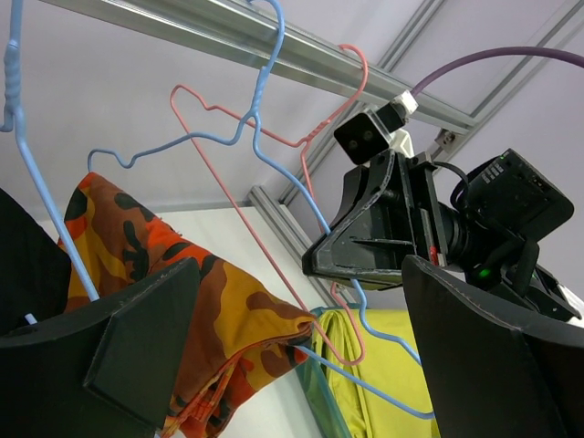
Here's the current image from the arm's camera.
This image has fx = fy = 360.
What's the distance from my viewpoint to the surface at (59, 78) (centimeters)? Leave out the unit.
46.9
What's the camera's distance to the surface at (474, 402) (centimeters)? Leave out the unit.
8.6
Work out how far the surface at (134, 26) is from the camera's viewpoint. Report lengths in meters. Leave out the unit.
0.178
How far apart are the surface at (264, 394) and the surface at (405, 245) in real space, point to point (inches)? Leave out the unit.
18.4
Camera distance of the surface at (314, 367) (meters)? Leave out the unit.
0.602
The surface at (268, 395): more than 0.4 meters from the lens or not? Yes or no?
yes
